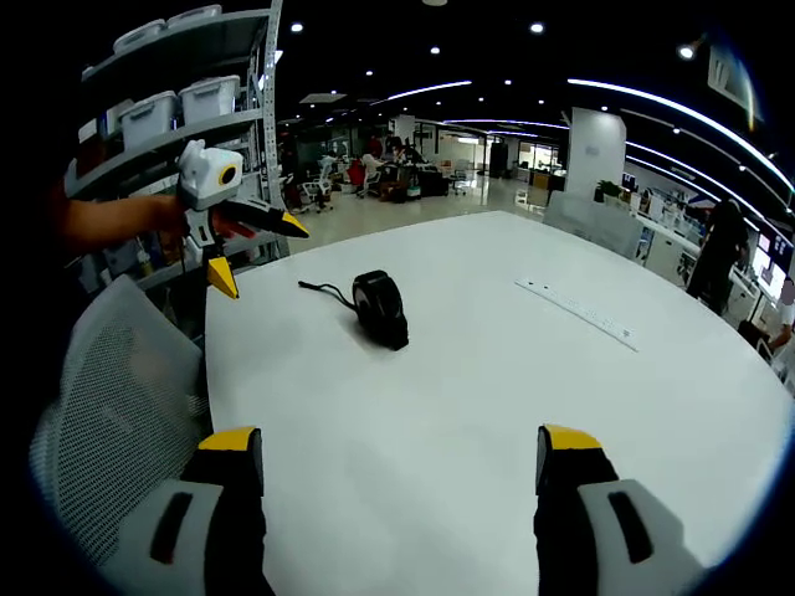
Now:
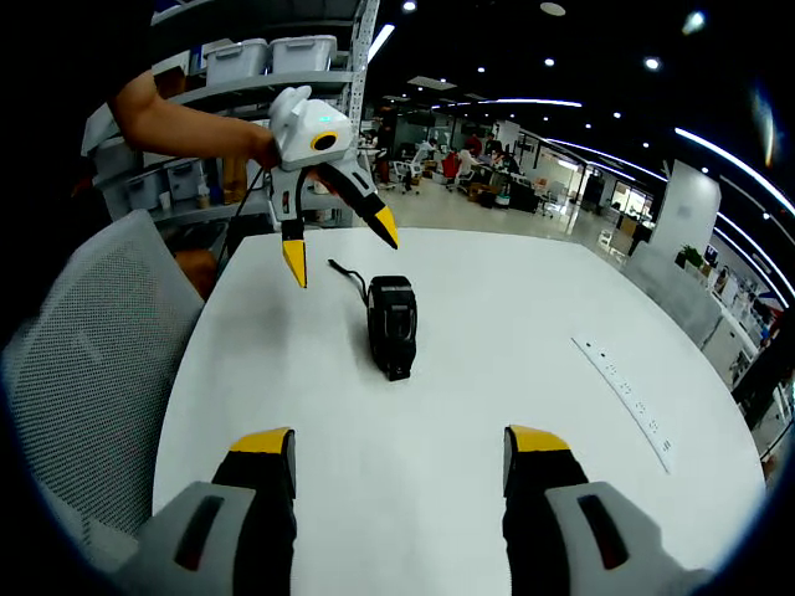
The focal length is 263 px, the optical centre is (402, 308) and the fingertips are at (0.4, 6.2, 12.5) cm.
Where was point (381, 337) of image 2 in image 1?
[379, 317]
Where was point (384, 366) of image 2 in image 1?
[386, 342]
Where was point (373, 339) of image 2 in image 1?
[369, 325]
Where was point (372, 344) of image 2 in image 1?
[368, 330]
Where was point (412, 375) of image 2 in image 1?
[410, 342]
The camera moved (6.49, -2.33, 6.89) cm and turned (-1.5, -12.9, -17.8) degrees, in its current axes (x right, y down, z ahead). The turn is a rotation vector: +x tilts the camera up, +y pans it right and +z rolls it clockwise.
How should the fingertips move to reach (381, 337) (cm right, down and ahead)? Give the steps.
Match in image 1: (379, 317)
Lens distortion: small
Without the rotation = (379, 317) rotated by (1.5, 12.9, 17.8) degrees = (437, 312)
Shift in x = 437 - 381 = 56 px
Pixels from centre = 437 - 402 = 35 px
Depth = (focal length * move right - pixels from centre * move ahead) / shift = (263 * 6.49 - 35 * 6.89) / 56 = (1706.87 - 241.15) / 56 = 1465.72 / 56 = 26.2 cm
Right of the camera = (x - centre x) * depth / focal length = (381 - 402) * 26.2 / 263 = -2.1 cm
Down from the camera = (y - centre y) * depth / focal length = (337 - 308) * 26.2 / 263 = 2.9 cm
Offset = (right, down, depth) - fingertips = (-2.1, 2.9, 26.2) - (0.4, 6.2, 12.5) = (-2.5, -3.3, 13.7) cm
Between the fingers? no
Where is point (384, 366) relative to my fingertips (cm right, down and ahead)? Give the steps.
Match in image 1: (386, 342)
Lens distortion: small
Without the rotation = (386, 342) rotated by (1.5, 12.9, 17.8) degrees = (436, 338)
Shift in x = 436 - 384 = 52 px
Pixels from centre = 436 - 402 = 34 px
Depth = (focal length * move right - pixels from centre * move ahead) / shift = (263 * 6.49 - 34 * 6.89) / 52 = (1706.87 - 234.26) / 52 = 1472.61 / 52 = 28.3 cm
Right of the camera = (x - centre x) * depth / focal length = (384 - 402) * 28.3 / 263 = -1.9 cm
Down from the camera = (y - centre y) * depth / focal length = (366 - 308) * 28.3 / 263 = 6.2 cm
Offset = (right, down, depth) - fingertips = (-1.9, 6.2, 28.3) - (0.4, 6.2, 12.5) = (-2.3, 0.0, 15.8) cm
Between the fingers? no
